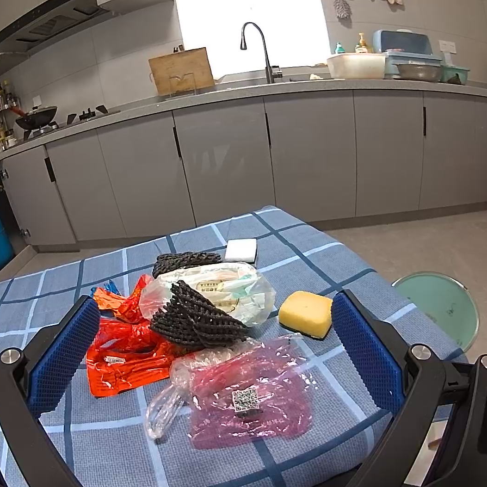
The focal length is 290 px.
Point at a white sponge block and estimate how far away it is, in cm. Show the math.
Pixel: (242, 249)
Edges: (225, 249), (256, 251)
Size in the image = √((256 - 225)² + (251 - 249)²) = 31 px
Actual size ≈ 5.6 cm
Distance from the camera = focal length · actual size / size in the image = 290 · 5.6 / 31 = 52.4 cm
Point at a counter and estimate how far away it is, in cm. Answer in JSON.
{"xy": [308, 88], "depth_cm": 113.9}
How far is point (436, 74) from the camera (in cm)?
103.2
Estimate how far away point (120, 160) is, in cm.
143.1
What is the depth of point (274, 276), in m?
0.47
